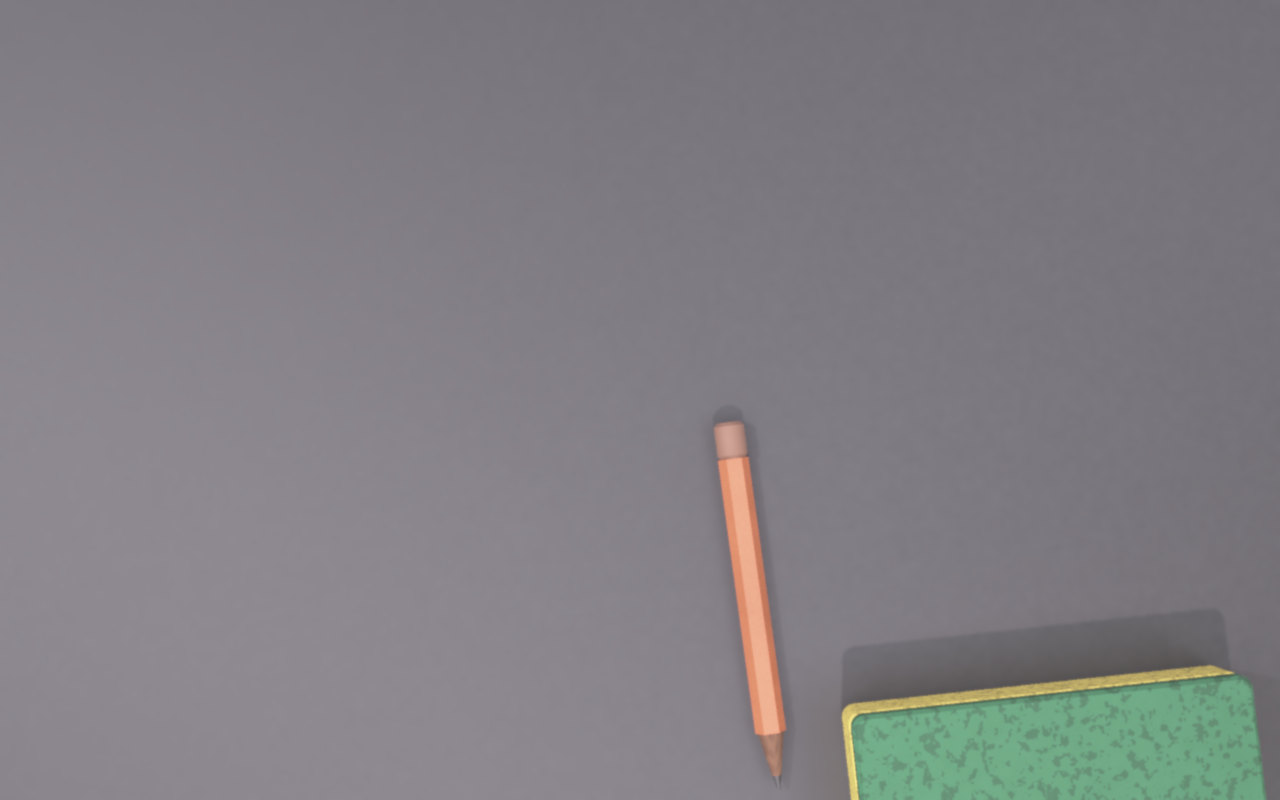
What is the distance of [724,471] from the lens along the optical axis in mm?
431

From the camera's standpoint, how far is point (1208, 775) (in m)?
0.409

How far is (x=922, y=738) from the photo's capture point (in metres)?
0.410

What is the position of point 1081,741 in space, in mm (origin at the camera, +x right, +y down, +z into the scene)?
(113, 87, 410)

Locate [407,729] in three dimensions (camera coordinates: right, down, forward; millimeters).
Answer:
(-63, 89, 434)

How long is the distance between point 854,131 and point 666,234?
0.194ft

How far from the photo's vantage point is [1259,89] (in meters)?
0.442

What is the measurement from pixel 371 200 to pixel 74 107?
0.086m

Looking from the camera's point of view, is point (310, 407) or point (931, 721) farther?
point (310, 407)

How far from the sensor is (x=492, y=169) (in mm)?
441

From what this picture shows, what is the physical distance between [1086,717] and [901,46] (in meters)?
0.186

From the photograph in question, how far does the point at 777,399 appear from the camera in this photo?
438 millimetres

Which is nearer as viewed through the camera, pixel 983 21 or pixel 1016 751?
pixel 1016 751

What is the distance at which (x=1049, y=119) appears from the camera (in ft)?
1.449

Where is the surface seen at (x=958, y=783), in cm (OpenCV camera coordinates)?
(8.1, 9.8, 40.9)

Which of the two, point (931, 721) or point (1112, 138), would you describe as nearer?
point (931, 721)

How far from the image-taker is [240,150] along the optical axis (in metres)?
0.442

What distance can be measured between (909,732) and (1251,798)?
0.291ft

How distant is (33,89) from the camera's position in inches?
17.42

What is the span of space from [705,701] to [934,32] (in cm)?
19.4
